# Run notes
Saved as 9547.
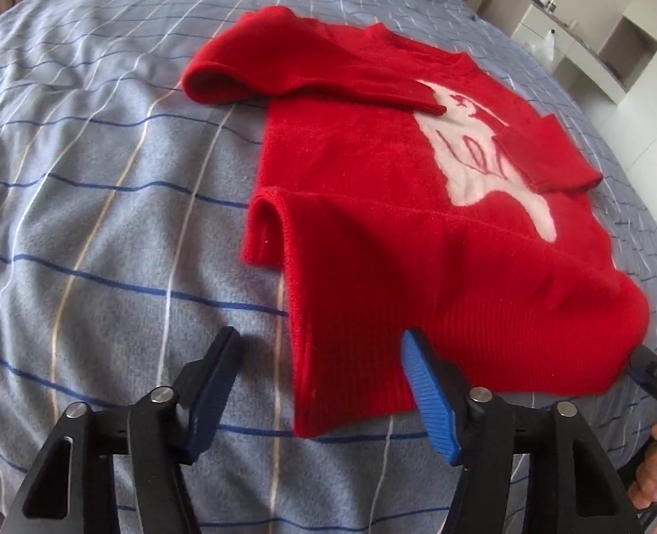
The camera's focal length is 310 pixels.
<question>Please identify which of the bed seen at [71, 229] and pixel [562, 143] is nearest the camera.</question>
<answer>bed seen at [71, 229]</answer>
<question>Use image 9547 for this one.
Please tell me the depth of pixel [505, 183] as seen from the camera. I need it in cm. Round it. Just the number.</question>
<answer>22</answer>
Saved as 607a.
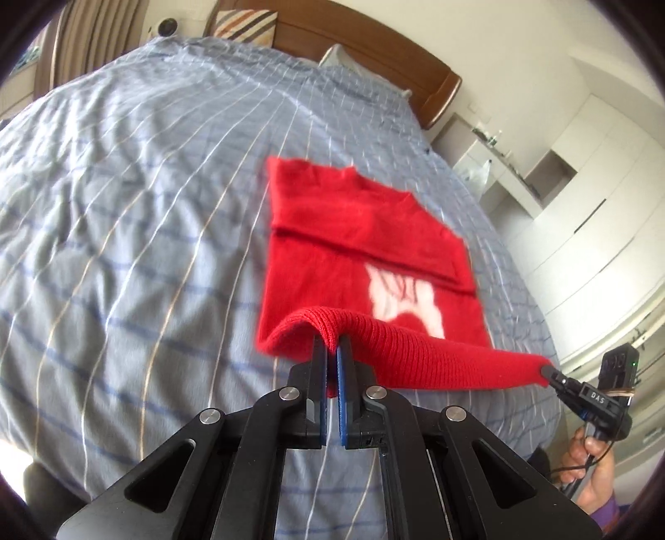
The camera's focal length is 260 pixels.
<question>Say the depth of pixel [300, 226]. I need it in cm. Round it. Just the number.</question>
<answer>29</answer>
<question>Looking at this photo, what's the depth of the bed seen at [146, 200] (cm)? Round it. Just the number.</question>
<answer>22</answer>
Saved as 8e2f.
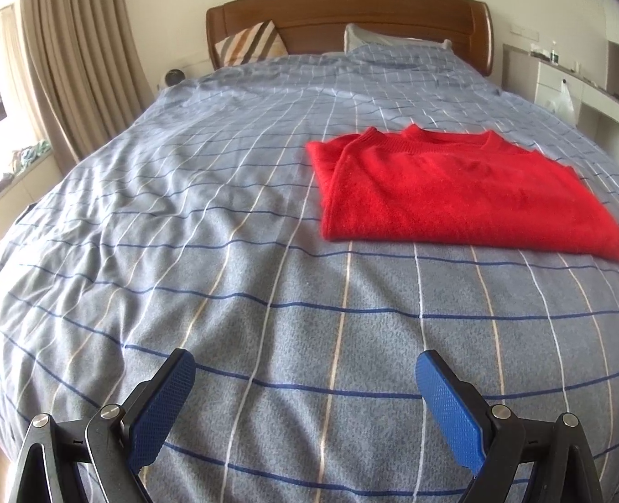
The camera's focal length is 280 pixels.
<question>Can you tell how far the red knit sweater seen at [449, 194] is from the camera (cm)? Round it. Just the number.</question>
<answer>22</answer>
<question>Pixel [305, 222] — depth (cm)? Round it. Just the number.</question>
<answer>24</answer>
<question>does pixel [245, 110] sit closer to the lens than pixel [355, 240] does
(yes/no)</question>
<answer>No</answer>
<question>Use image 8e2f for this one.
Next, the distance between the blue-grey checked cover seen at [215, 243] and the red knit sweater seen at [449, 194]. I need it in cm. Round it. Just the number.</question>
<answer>20</answer>
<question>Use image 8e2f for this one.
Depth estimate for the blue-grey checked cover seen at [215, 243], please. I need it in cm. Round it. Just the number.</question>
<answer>23</answer>
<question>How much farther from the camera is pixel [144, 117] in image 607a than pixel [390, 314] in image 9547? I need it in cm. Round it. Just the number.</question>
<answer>15</answer>
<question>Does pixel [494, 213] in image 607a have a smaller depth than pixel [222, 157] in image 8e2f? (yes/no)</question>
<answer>No</answer>
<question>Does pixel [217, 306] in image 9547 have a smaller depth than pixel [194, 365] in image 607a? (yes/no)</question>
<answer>Yes</answer>
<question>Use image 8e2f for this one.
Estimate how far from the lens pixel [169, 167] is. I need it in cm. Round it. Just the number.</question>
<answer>37</answer>
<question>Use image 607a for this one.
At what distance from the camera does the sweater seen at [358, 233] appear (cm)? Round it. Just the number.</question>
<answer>31</answer>
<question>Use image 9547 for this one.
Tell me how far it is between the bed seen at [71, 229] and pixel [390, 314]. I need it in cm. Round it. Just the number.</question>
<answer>15</answer>
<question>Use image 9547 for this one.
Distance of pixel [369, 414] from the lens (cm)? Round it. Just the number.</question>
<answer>12</answer>
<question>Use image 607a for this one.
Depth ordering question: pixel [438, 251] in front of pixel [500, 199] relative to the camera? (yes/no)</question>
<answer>Yes</answer>
